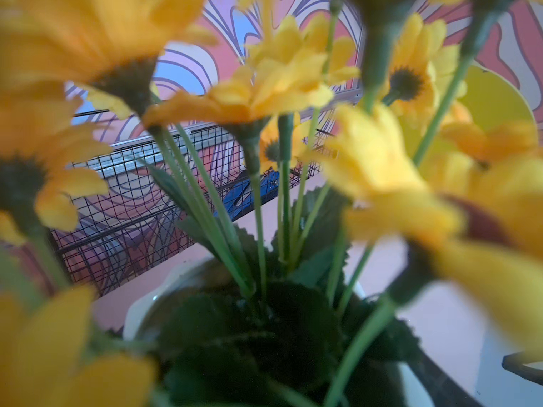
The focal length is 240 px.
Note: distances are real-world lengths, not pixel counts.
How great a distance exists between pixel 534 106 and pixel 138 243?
803 mm

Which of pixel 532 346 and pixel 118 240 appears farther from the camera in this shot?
pixel 118 240

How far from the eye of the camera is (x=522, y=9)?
48.9cm

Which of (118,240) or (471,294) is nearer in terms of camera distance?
(471,294)

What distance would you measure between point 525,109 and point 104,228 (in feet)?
1.663

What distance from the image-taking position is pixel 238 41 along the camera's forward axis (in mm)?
399

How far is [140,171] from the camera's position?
33.2 cm

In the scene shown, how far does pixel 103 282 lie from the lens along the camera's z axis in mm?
364

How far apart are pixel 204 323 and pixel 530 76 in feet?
2.414

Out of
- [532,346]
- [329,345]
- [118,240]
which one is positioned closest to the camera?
[532,346]

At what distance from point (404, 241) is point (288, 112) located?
5.0 cm

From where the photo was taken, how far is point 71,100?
0.070m

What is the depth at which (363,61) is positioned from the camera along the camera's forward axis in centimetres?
6.8

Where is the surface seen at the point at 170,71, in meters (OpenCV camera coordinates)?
(-0.144, -0.176, 0.326)

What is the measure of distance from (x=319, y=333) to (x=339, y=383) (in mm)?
16

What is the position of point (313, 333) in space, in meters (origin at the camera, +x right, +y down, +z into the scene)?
(0.014, 0.041, 0.083)

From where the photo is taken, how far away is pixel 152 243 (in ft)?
1.344

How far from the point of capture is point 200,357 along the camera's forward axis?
0.071 metres

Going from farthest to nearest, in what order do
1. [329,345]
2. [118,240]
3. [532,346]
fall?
[118,240] → [329,345] → [532,346]

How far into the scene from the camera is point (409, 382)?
75 mm

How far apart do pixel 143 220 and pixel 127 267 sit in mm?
81

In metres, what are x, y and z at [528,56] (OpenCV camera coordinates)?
(0.499, -0.270, 0.503)
